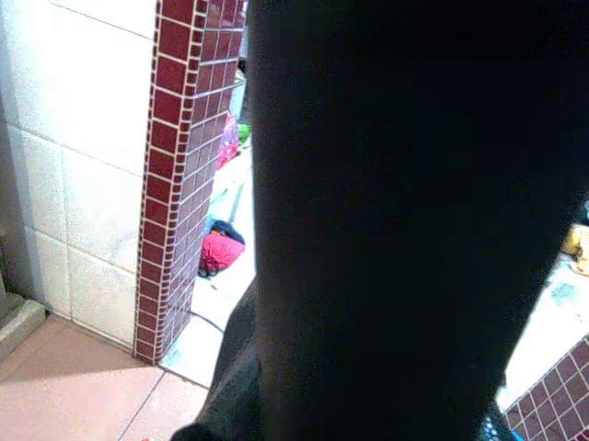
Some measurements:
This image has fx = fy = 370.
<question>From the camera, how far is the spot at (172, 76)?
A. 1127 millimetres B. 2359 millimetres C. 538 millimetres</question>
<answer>C</answer>
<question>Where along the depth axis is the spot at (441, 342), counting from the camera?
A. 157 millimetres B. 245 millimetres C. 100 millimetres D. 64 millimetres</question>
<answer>D</answer>
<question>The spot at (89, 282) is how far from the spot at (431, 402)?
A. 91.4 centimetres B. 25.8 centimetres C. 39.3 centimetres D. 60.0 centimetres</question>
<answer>A</answer>
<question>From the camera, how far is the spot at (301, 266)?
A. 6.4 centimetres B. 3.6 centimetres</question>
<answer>A</answer>
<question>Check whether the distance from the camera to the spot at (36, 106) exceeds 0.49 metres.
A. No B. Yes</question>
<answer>B</answer>
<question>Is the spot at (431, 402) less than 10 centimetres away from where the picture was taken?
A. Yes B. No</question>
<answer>A</answer>
